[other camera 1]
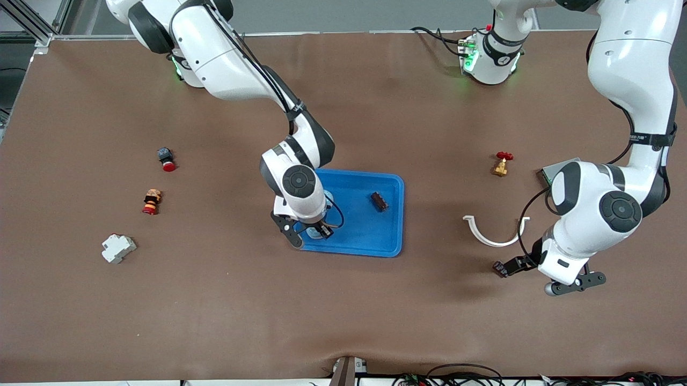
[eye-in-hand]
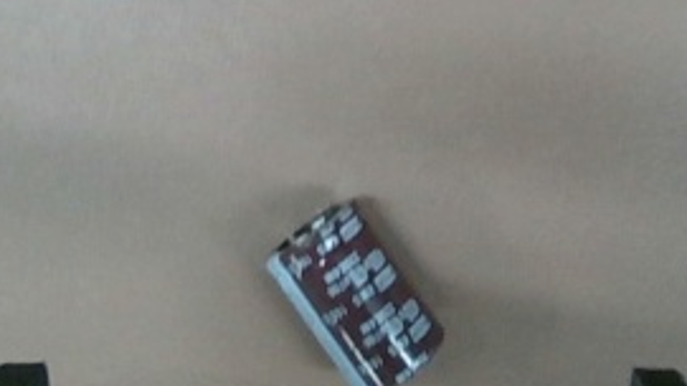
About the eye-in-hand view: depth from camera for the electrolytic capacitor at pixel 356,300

25.8 centimetres

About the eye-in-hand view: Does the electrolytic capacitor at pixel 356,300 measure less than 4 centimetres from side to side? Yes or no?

Yes

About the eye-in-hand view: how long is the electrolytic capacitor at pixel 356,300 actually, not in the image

5.0 centimetres

